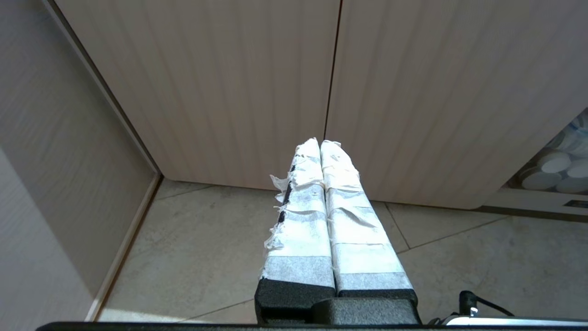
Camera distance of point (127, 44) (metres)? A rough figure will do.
0.48
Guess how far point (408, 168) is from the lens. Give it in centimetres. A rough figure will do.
68
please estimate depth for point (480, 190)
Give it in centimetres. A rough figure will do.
71
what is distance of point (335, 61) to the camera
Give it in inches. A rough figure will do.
18
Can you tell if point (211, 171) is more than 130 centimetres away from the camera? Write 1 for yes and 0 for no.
0
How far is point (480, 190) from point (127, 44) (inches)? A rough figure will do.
31
